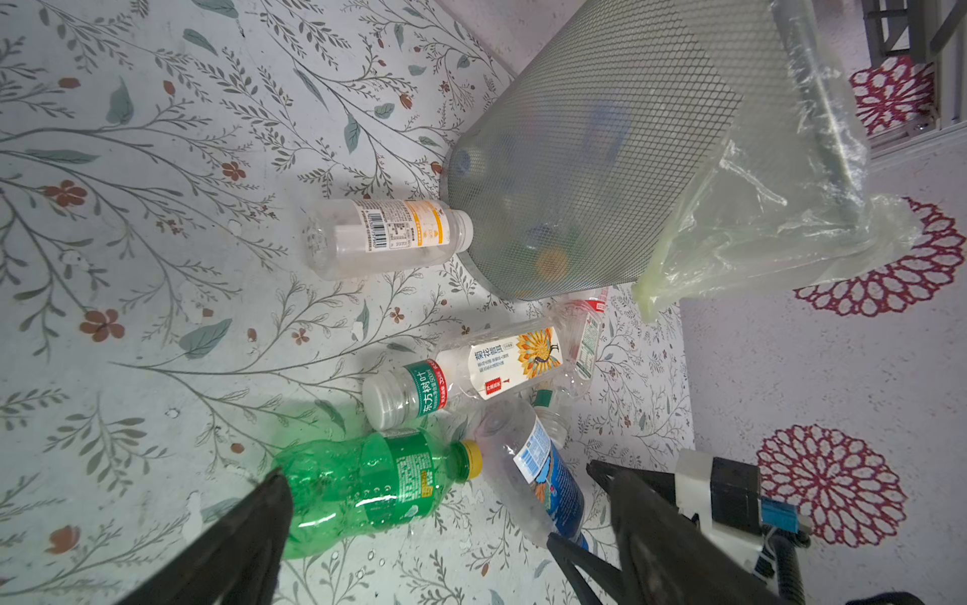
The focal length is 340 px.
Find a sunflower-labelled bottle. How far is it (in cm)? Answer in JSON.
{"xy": [488, 364], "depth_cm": 29.3}
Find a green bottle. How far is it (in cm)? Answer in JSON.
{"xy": [374, 482], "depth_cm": 22.0}
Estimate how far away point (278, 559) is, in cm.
8.5
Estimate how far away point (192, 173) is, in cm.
24.1
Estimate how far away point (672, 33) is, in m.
0.183
